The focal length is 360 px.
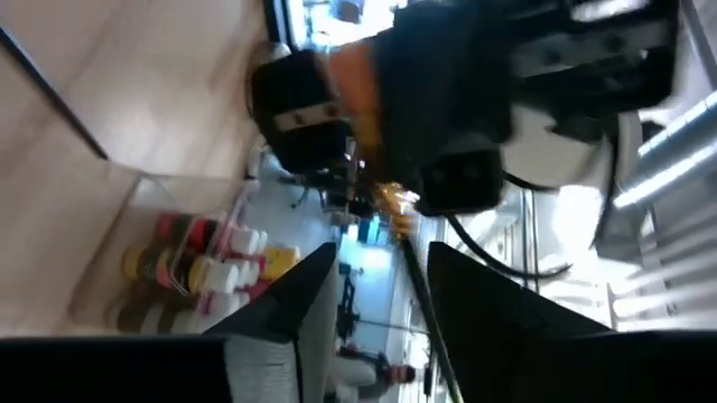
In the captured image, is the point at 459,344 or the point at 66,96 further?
the point at 66,96

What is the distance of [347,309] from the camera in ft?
11.254

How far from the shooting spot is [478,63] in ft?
0.445

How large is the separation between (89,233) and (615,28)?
36.3 centimetres

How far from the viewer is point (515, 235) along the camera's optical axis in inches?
133.03

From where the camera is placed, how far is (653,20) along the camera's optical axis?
13.8 cm

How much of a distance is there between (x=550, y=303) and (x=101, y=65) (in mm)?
329

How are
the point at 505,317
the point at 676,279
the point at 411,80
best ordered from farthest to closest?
the point at 676,279
the point at 411,80
the point at 505,317

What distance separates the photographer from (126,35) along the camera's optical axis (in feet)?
0.954

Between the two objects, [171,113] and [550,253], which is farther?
[550,253]

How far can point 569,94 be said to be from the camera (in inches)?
6.38

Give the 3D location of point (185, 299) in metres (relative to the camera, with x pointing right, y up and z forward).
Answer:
(-0.161, -0.095, 0.340)

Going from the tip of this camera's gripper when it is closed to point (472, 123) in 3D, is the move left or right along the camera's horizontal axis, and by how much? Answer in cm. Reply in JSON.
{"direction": "right", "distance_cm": 3.4}

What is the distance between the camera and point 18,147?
0.221m

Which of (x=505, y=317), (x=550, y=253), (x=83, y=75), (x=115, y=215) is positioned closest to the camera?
(x=505, y=317)

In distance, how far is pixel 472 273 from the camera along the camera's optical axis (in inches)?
3.22

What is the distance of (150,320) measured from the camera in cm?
32.5

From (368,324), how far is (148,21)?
3625 mm

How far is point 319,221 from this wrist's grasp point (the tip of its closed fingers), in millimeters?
5324

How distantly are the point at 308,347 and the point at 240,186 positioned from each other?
30.5cm

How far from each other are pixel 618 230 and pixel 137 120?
2.913 meters

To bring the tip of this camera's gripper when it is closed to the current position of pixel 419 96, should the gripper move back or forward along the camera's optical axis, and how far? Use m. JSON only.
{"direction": "forward", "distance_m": 0.025}

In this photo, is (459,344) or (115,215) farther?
(115,215)

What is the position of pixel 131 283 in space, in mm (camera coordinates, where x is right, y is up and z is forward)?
(-213, -81, 342)

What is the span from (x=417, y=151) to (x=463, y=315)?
2.71 inches

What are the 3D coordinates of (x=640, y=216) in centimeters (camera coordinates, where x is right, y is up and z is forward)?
(193.6, -12.8, 247.2)

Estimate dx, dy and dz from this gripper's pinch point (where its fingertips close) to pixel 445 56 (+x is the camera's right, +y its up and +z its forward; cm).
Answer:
(2.2, 7.1, 2.5)
